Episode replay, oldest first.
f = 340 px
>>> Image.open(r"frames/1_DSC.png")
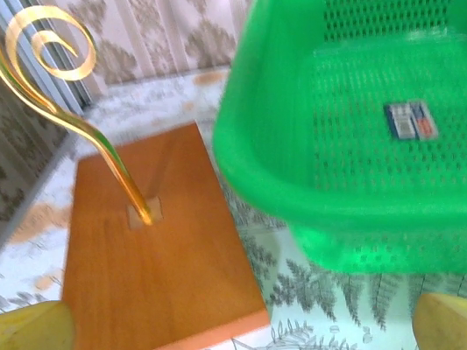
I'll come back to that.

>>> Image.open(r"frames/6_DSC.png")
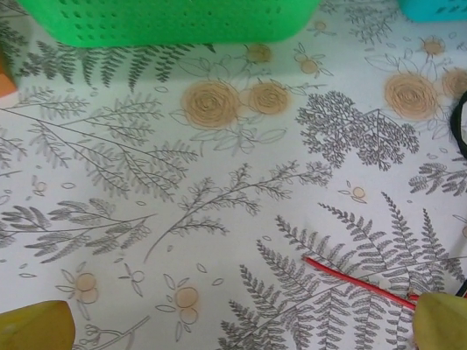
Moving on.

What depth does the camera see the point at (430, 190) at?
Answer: Along the camera's viewing axis, the point at (430, 190) is 22.3 centimetres out.
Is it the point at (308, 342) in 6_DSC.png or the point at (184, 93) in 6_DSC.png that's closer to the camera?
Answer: Looking at the point at (308, 342) in 6_DSC.png and the point at (184, 93) in 6_DSC.png, what sits nearer the lens is the point at (308, 342) in 6_DSC.png.
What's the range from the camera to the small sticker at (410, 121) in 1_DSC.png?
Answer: Judging by eye, the small sticker at (410, 121) in 1_DSC.png is 29.0 centimetres from the camera.
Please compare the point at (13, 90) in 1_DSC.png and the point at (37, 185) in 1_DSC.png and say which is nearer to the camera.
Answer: From the camera's viewpoint, the closer of the point at (13, 90) in 1_DSC.png and the point at (37, 185) in 1_DSC.png is the point at (13, 90) in 1_DSC.png.
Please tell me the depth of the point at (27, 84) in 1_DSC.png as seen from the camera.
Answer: The distance from the camera to the point at (27, 84) in 1_DSC.png is 18.1 centimetres.
